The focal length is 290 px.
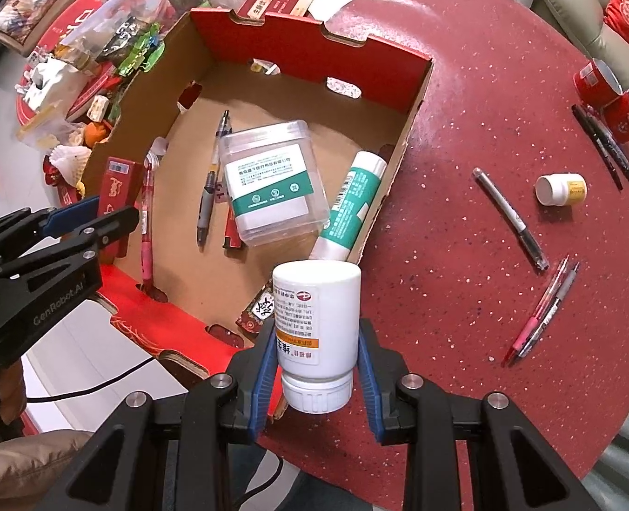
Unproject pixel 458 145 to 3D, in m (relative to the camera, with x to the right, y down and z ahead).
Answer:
(0.145, -0.111, 0.249)

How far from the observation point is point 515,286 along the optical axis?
0.238m

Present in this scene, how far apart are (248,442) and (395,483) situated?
0.961 feet

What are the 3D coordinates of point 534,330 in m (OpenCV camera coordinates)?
(0.229, 0.079, 0.227)

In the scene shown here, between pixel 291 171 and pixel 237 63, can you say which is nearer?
pixel 291 171

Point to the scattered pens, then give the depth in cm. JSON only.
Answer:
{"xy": [514, 216], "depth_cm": 23.2}

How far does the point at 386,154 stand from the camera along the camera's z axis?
0.824ft

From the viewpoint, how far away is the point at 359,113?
257 millimetres

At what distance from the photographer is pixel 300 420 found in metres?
0.253

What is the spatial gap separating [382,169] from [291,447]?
286mm

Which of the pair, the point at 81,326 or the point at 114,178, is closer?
the point at 114,178

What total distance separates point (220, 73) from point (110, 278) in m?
0.254

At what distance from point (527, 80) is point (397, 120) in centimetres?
21.4

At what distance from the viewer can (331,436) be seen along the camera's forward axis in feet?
0.818

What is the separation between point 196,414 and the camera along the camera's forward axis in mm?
61

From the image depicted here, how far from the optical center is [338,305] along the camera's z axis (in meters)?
0.093

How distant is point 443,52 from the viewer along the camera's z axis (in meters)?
0.254

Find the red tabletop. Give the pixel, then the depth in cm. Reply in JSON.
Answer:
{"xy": [477, 120], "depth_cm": 24.8}
